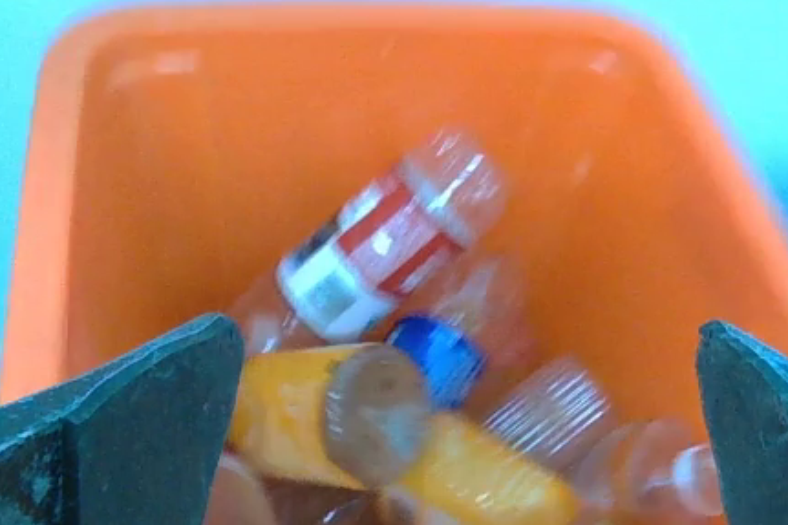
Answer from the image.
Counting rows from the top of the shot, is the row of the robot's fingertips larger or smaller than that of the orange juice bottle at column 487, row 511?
The row number is smaller for the robot's fingertips.
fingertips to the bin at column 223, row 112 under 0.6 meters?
yes
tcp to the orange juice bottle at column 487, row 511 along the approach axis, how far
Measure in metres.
The remaining forward travel before the fingers are even with the orange juice bottle at column 487, row 511 is 0.044 meters.
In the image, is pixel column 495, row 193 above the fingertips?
Yes.
